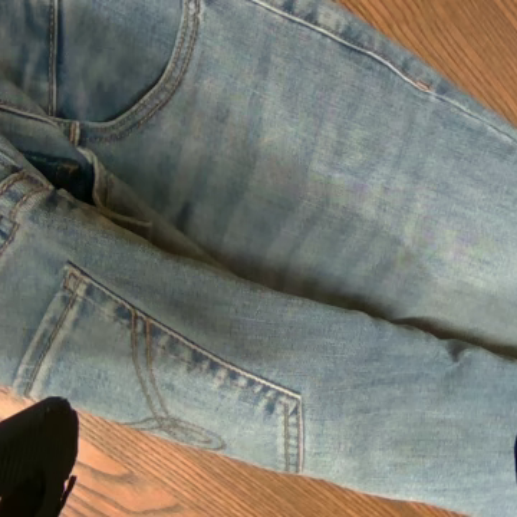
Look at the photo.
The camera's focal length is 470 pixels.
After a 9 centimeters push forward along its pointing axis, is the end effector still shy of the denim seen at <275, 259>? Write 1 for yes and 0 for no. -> 1
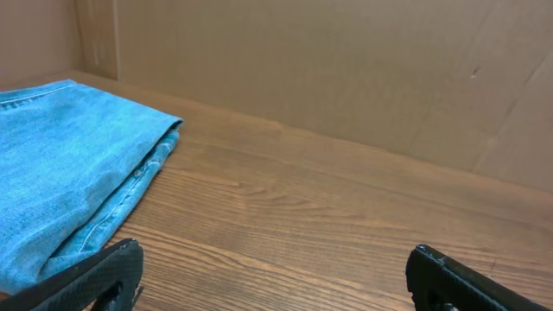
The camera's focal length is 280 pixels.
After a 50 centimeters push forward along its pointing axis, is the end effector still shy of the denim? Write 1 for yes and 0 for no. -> 0
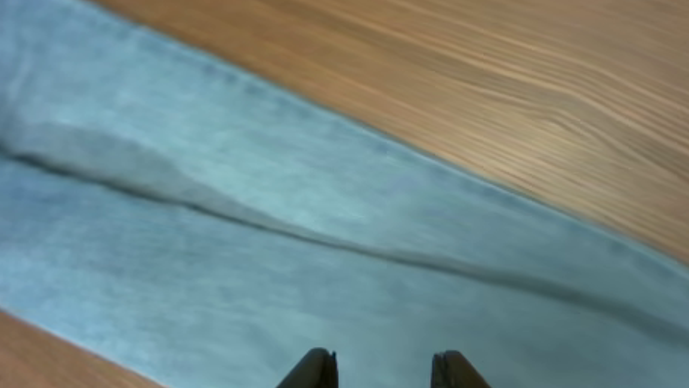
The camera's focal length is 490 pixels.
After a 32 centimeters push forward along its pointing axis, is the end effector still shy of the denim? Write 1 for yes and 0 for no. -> 0
